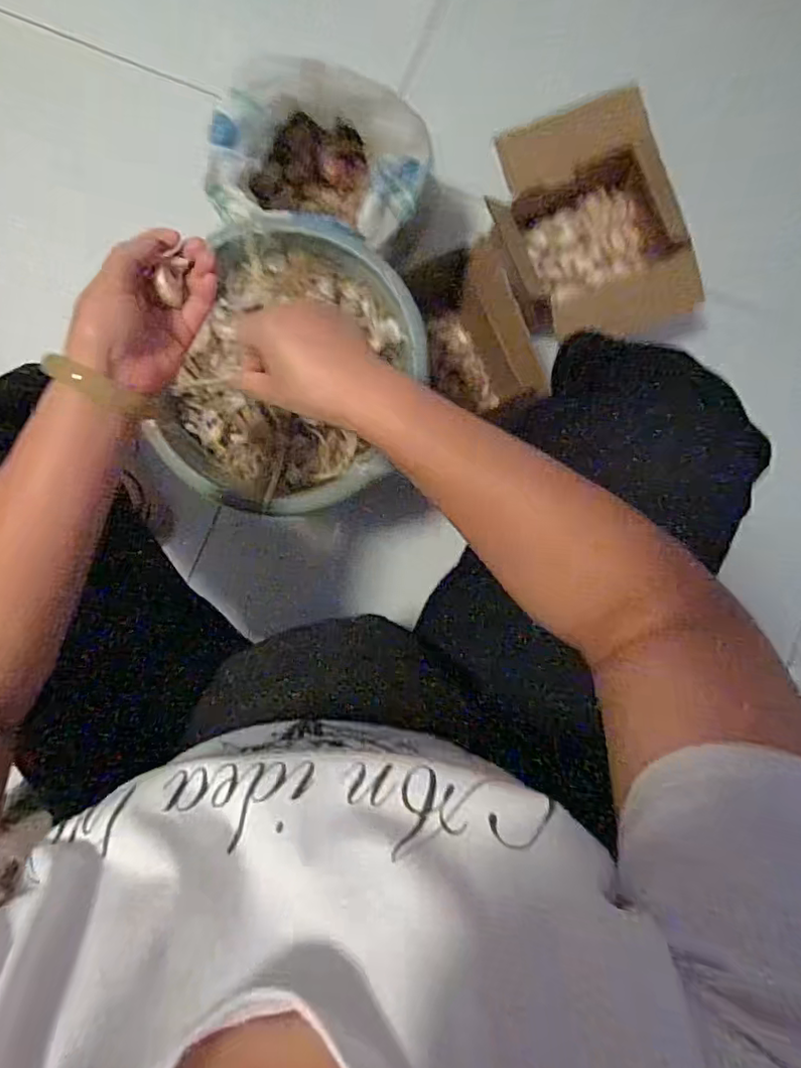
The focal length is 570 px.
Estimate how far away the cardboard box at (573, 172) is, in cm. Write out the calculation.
Opposite edges: (568, 107), (647, 336)
Actual size ≈ 29.7 cm
Size in pixels = √((647 - 568)² + (336 - 107)²) = 242 px
Depth = focal length × actual size / size in pixels = 570 × 29.7 / 242 = 70.0 cm
